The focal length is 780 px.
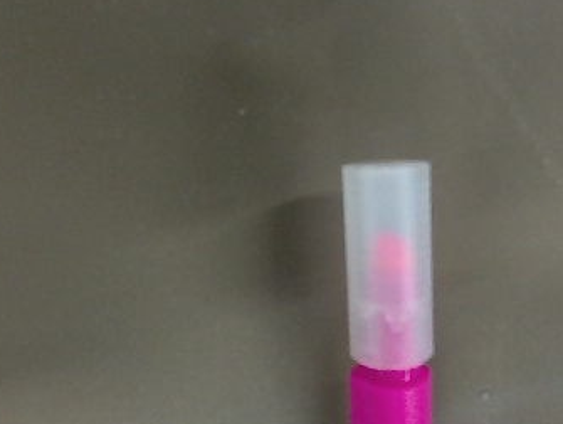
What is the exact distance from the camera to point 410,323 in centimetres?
14.4

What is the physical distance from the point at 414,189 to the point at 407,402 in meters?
0.040

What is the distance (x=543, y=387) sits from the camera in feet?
0.541

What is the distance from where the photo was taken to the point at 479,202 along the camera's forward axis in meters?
0.158

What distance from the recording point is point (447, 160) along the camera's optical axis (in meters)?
0.157

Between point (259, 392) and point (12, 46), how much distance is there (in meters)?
0.085

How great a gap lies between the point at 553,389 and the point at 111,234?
10.0 cm

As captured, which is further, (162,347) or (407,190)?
(162,347)

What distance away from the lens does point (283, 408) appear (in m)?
0.167

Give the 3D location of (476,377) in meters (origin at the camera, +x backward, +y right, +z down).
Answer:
(-0.165, 0.042, 0.036)

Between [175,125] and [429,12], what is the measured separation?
0.178 feet

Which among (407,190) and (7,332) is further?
(7,332)

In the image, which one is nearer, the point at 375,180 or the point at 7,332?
the point at 375,180

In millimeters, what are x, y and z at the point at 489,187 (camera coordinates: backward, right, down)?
(-158, 43, -5)

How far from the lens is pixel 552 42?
0.500 ft

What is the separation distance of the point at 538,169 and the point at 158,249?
0.260 ft

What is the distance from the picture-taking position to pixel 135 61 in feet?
0.508

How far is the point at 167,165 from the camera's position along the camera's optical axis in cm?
15.8

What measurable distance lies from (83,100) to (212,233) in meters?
0.036

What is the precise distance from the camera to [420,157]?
6.17 inches

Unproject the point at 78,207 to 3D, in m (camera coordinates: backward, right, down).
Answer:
(-0.160, -0.041, -0.001)
